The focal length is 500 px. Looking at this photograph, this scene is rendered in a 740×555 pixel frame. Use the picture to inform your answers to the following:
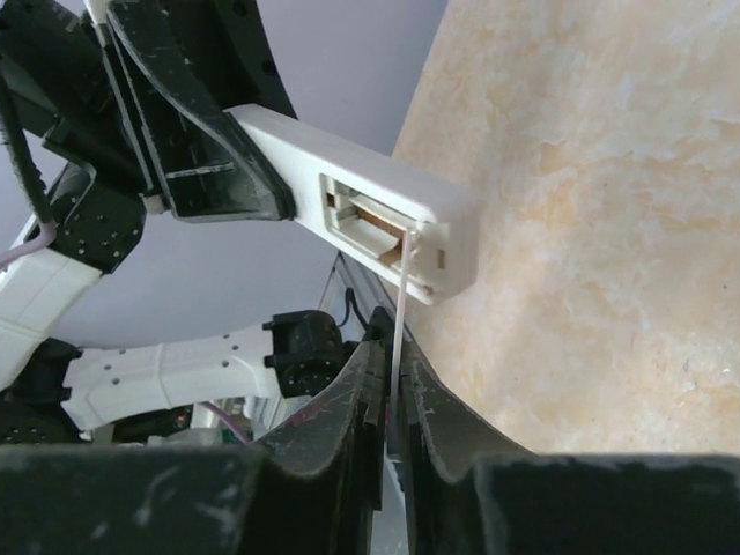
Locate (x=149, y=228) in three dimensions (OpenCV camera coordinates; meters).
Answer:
(-0.315, -0.070, 0.738)

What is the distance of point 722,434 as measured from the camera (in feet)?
0.82

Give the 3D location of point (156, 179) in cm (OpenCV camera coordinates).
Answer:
(-10.5, -4.8, 25.4)

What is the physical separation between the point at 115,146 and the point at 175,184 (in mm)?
106

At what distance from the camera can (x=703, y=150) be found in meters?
0.28

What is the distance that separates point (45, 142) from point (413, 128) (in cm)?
45.0

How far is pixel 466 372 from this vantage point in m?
0.47

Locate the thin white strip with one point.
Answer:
[404, 289]

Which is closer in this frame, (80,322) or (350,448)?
(350,448)

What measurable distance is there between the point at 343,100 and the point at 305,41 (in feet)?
0.30

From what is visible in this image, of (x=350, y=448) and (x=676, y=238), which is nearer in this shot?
(x=350, y=448)

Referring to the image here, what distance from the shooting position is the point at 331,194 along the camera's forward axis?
18.1 centimetres

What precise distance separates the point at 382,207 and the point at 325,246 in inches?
26.58

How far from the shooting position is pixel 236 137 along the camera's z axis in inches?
8.30

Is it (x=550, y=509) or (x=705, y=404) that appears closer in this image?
(x=550, y=509)

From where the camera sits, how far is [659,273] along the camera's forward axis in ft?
0.98

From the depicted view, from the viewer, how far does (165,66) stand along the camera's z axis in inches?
8.76

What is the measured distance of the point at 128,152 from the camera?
329mm
